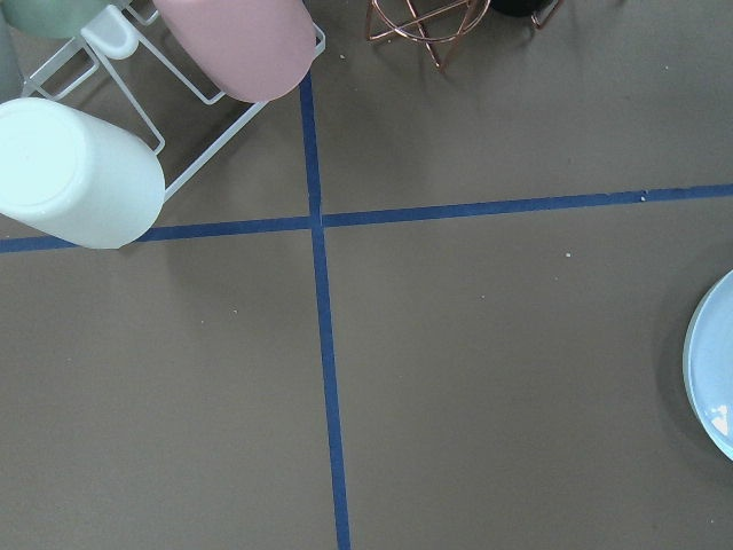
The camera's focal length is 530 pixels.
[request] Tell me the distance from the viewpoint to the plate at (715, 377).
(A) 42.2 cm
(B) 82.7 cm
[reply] A
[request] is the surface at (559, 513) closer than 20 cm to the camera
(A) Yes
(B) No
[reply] B
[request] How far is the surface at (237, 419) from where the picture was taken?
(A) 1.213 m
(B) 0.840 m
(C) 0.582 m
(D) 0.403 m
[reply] D
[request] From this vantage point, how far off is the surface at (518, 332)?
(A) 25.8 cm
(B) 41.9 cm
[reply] B
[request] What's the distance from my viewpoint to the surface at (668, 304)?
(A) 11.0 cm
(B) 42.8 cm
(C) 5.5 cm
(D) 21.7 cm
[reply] B
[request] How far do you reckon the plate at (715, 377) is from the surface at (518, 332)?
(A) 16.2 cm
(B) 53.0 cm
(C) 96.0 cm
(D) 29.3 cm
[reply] A
